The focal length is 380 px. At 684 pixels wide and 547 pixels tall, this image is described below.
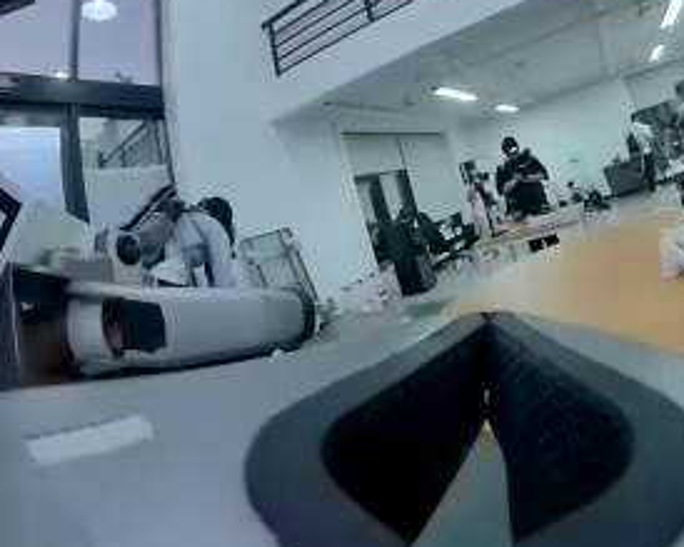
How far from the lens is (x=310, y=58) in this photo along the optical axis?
3.348 m

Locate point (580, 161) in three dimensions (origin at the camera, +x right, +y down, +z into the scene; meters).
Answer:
(3.122, -1.367, 4.182)

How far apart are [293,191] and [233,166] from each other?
709 mm

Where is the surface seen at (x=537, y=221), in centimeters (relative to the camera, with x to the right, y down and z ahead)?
(154.1, -35.6, 275.8)

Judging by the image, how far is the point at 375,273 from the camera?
475.2 cm

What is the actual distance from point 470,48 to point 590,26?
134.8cm

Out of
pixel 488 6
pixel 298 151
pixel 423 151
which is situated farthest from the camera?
pixel 423 151

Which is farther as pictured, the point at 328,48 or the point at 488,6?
the point at 328,48

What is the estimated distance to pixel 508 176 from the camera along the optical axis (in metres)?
3.161

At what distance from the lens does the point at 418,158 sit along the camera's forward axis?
5355 mm

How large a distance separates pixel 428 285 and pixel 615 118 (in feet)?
10.889

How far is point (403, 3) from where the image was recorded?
2587 millimetres

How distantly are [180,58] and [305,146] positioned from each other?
5.206 feet

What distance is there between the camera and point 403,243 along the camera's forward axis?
474.8 cm

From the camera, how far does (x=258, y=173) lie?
381.5 cm

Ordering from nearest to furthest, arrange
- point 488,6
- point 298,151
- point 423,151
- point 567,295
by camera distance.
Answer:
point 567,295, point 488,6, point 298,151, point 423,151

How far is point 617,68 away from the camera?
335.6 centimetres

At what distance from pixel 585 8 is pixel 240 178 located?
3.611m

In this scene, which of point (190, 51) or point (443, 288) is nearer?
point (190, 51)

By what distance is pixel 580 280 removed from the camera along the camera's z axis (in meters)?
0.681

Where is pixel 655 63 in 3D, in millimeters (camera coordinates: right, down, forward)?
(3903, -2509, 3116)

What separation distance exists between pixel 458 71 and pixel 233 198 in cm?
262.3

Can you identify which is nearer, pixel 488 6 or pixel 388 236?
pixel 488 6
